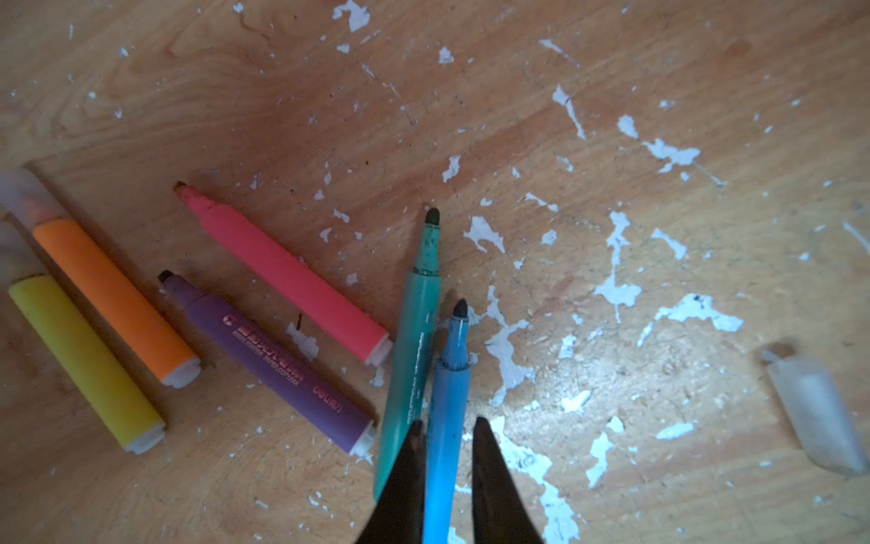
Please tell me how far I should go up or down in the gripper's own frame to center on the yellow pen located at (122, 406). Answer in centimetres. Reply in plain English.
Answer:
The up/down offset of the yellow pen located at (122, 406) from the tool axis, in the end effector's frame, is 3.8 centimetres down.
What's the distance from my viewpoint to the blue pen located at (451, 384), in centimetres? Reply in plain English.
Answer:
Looking through the camera, the blue pen located at (451, 384) is about 12.3 centimetres away.
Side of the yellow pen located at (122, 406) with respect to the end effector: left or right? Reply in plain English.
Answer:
To line up with the yellow pen located at (122, 406), the gripper must shift left.
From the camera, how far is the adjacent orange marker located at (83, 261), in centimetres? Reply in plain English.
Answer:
The distance between the lens and the adjacent orange marker located at (83, 261) is 14.6 centimetres.
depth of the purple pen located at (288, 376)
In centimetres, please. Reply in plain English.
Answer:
The purple pen located at (288, 376) is at a depth of 13.4 centimetres.
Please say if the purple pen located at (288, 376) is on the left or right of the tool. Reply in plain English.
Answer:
The lateral correction needed for the purple pen located at (288, 376) is to the left.
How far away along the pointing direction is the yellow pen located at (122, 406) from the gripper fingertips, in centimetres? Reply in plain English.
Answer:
The forward offset of the yellow pen located at (122, 406) from the gripper's fingertips along the approach axis is 4.3 centimetres.
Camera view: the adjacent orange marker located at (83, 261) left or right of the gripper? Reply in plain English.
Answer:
To bring the tool in line with the adjacent orange marker located at (83, 261), nudge it left.
